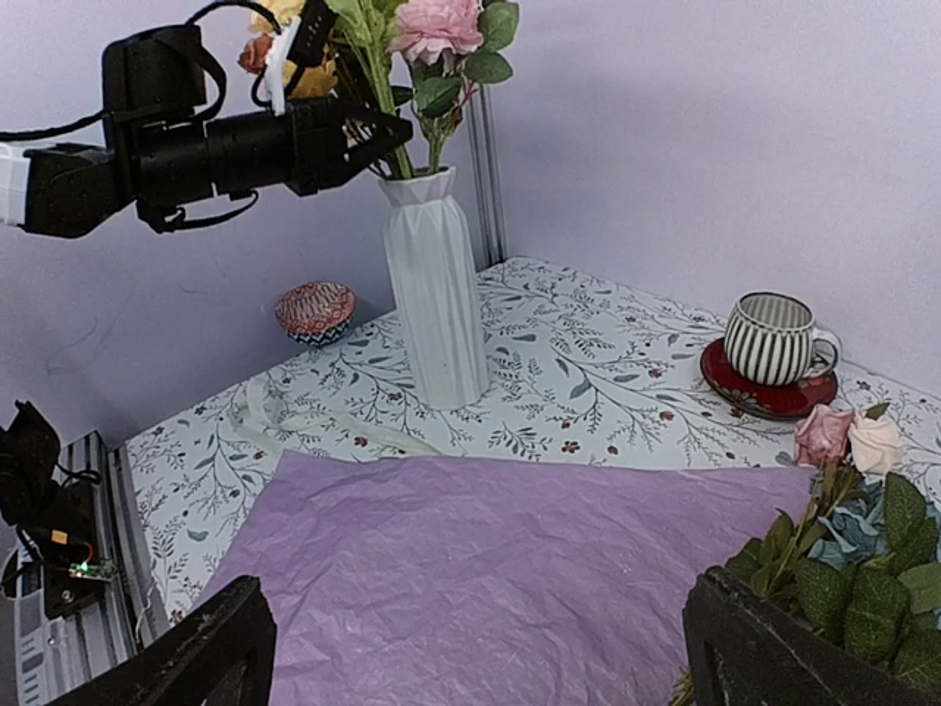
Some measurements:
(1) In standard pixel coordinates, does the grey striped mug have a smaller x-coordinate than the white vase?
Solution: no
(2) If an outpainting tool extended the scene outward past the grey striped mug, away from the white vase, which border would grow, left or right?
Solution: right
